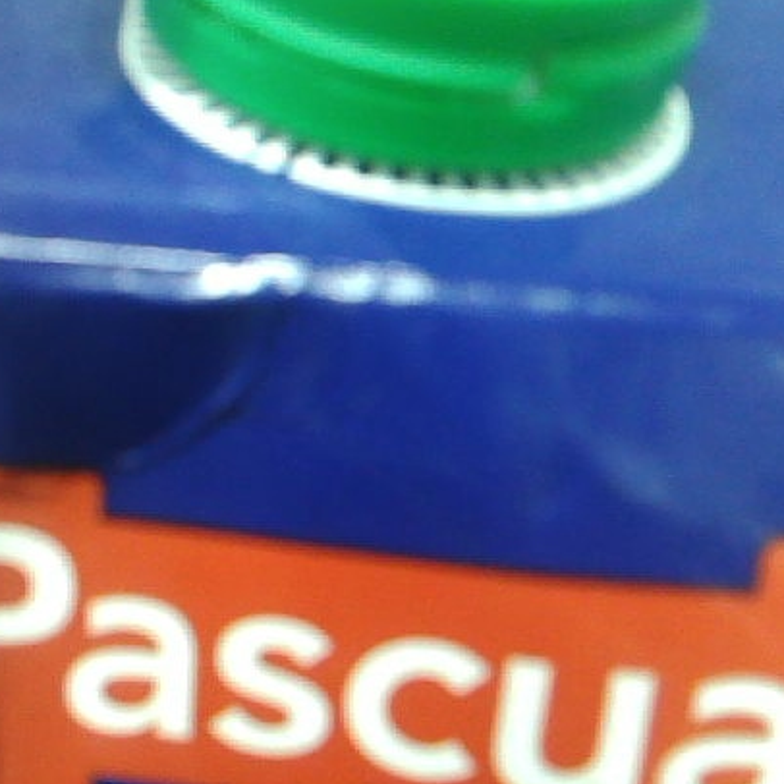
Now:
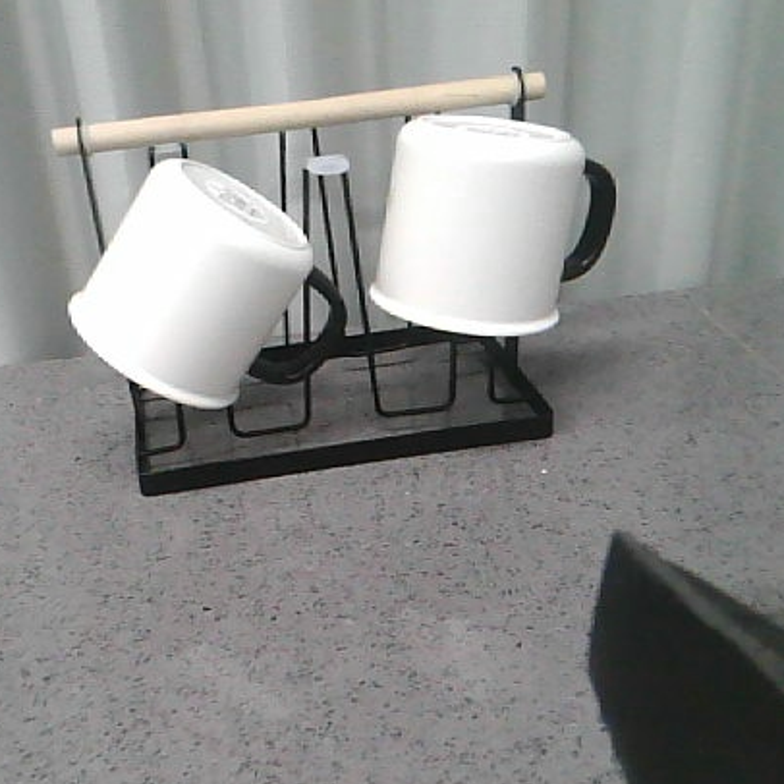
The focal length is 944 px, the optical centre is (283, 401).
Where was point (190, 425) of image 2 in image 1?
out of view
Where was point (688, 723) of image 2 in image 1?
on the gripper
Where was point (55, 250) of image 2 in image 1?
out of view
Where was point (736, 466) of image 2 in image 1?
hidden
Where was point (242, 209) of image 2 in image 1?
out of view
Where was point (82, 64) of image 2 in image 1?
out of view
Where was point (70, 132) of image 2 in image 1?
out of view
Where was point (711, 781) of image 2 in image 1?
on the gripper
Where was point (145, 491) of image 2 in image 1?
out of view
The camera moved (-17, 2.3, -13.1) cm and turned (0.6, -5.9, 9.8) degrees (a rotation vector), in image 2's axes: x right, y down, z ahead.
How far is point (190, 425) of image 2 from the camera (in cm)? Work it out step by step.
Match in image 1: out of view, so can't triangulate
Estimated depth ≈ 56.1 cm
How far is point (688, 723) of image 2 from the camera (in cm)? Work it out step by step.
Match in image 1: it moves with the camera, so can't triangulate
Estimated depth ≈ 8.6 cm
